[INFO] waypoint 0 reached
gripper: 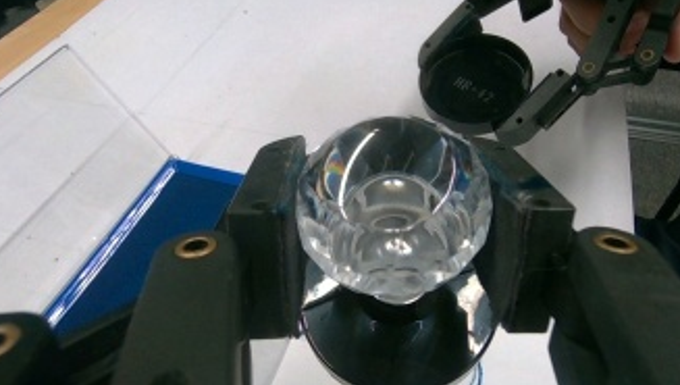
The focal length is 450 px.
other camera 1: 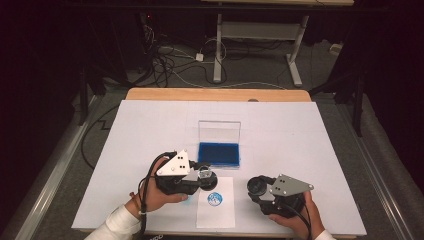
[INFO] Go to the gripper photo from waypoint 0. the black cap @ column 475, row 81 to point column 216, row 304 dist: 18 centimeters
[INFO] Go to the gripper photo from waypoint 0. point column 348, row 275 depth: 8 centimeters
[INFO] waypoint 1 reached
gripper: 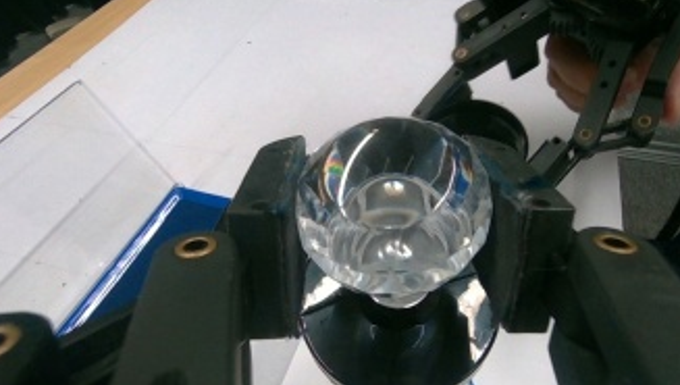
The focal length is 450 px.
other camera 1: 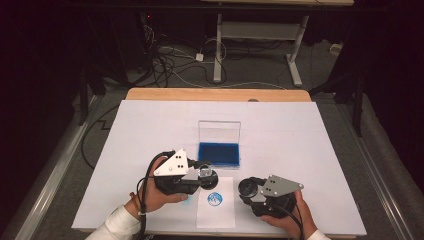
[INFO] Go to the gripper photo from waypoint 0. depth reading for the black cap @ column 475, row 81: 21 centimeters
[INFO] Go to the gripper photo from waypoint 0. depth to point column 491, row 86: 21 centimeters
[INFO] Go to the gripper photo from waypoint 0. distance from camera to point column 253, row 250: 8 centimeters
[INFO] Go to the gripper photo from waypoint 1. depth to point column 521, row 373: 21 centimeters
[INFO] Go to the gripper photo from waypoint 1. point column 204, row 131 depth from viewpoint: 36 centimeters
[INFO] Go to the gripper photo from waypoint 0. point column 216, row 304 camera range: 6 centimeters
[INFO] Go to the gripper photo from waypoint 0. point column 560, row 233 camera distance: 8 centimeters
